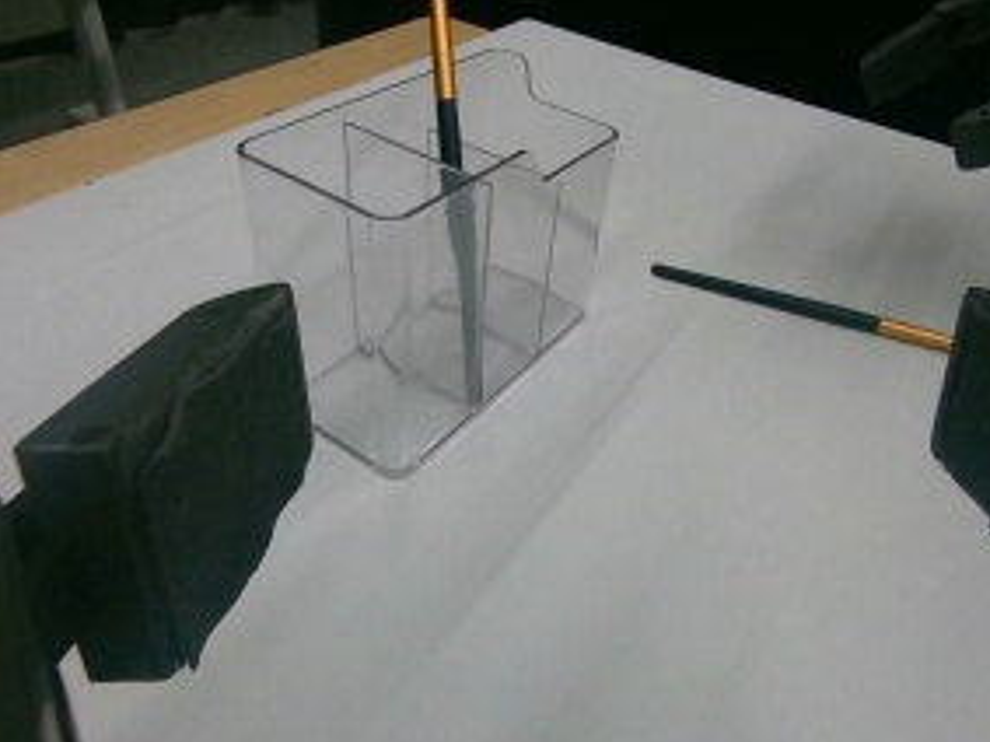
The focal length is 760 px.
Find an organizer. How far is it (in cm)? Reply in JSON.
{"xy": [432, 257], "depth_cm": 21.1}
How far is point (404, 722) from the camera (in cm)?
19.4
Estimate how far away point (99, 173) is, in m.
0.42
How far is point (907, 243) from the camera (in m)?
0.43
